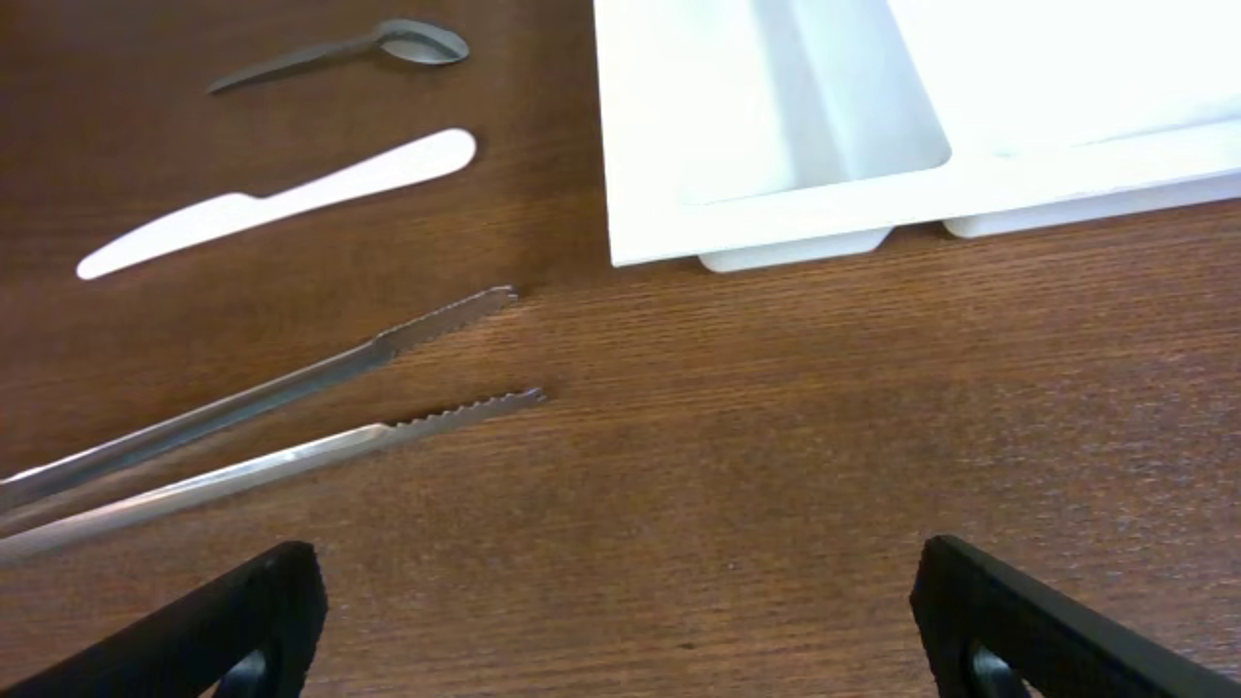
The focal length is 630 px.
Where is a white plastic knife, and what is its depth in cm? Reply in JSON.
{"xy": [429, 158], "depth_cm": 25.6}
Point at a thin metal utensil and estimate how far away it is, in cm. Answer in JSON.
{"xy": [373, 437], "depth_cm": 20.3}
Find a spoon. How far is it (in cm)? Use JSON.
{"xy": [419, 41], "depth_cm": 28.9}
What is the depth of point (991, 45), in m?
0.238
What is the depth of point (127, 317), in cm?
24.7
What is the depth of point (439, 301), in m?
0.224
